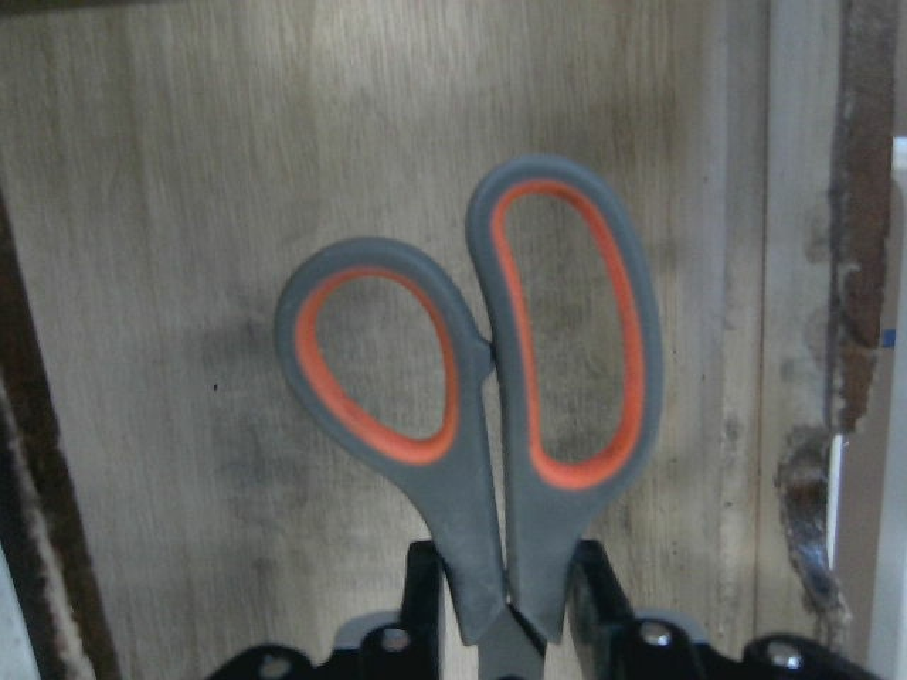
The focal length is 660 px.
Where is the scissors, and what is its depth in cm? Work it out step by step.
Location: (508, 608)
Edge pixels: (397, 485), (657, 315)
Apparent size = sqrt((657 - 397)^2 + (485 - 315)^2) = 311 px
True size: about 6.8 cm
Depth = focal length * true size / apparent size = 660 * 6.8 / 311 = 14.4 cm
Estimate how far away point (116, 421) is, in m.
0.206
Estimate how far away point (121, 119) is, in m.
0.188
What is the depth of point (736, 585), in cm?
17.6
